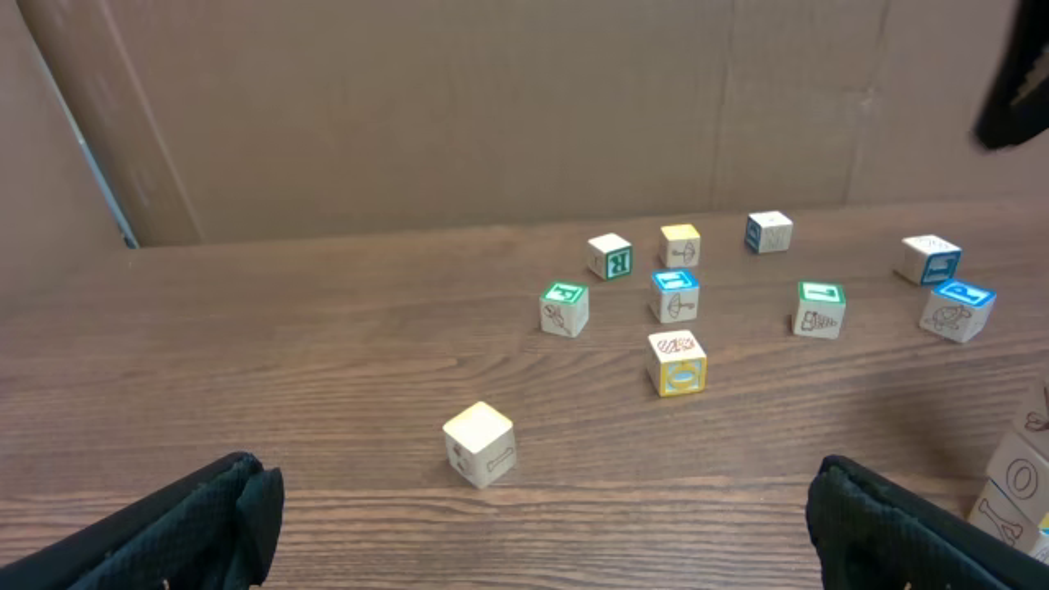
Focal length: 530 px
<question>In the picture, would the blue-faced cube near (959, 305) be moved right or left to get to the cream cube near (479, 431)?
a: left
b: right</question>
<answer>a: left</answer>
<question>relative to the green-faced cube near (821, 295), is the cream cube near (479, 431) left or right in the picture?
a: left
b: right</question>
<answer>a: left</answer>
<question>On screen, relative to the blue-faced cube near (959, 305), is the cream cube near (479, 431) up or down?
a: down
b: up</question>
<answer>a: down</answer>
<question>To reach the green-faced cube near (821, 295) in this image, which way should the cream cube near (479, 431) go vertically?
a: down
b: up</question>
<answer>b: up</answer>
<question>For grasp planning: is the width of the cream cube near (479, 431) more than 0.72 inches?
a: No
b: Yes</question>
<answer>b: Yes</answer>
